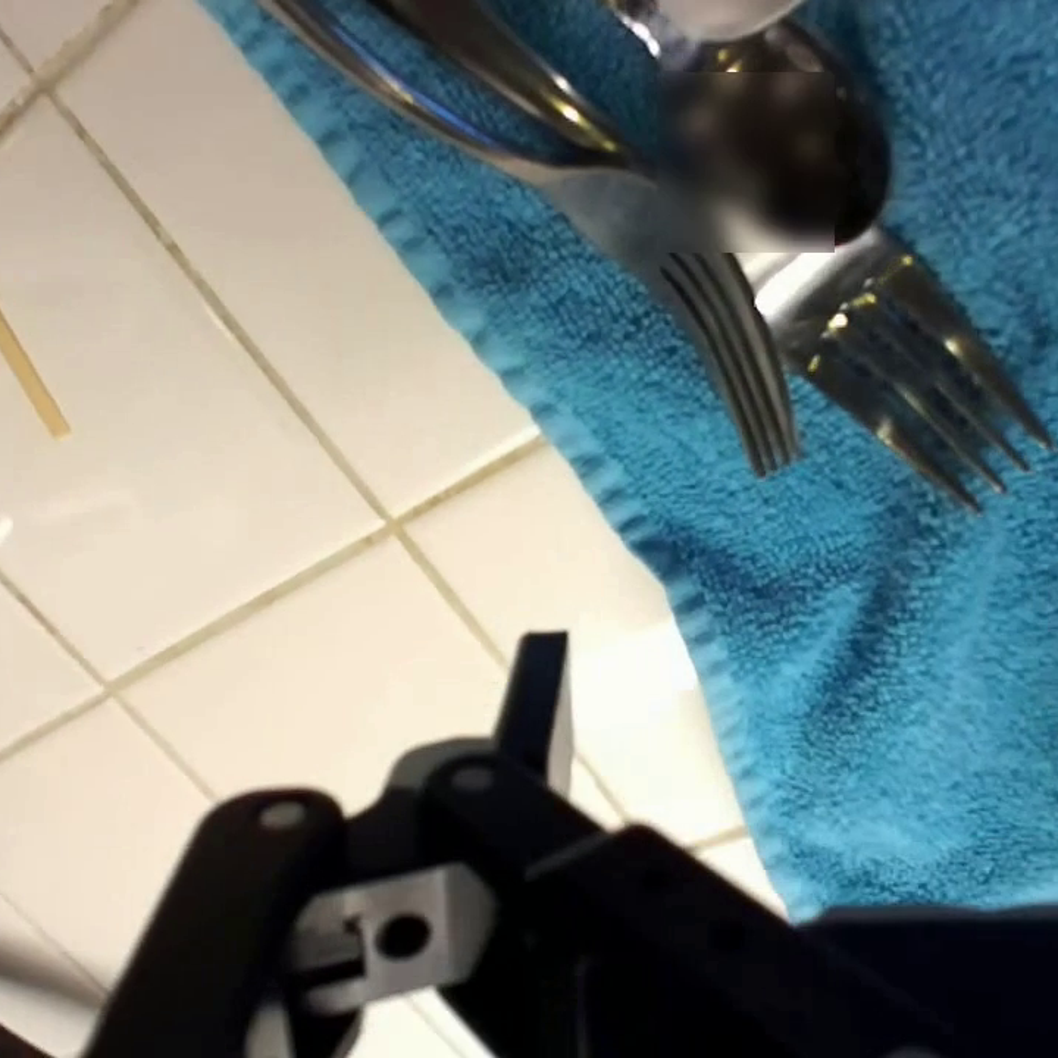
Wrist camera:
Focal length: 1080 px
Query: The metal fork near column 879, row 340 is how far from the camera?
1. 41 cm
2. 19 cm
Result: 2
Query: How long is the metal fork near column 879, row 340, as best you can tell?
1. 3 cm
2. 12 cm
3. 6 cm
Result: 3
Query: Hey, how wide's the metal fork near column 879, row 340?
1. 6 cm
2. 3 cm
Result: 2
